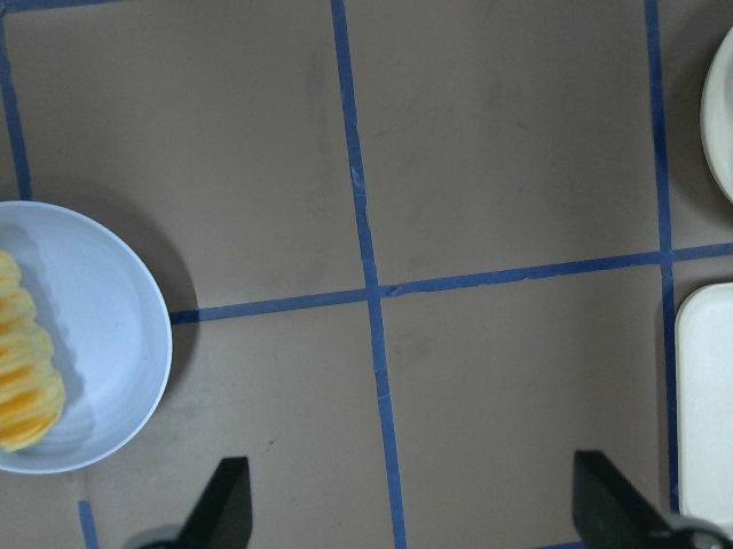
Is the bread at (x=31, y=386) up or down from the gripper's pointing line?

It's down.

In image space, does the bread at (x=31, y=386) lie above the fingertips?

Yes.

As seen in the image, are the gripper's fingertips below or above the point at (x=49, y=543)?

In the image, the gripper's fingertips are above the point at (x=49, y=543).

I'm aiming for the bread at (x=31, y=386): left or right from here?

The bread at (x=31, y=386)? left.

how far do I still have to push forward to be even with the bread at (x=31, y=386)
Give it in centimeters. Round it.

Something like 21 centimeters.

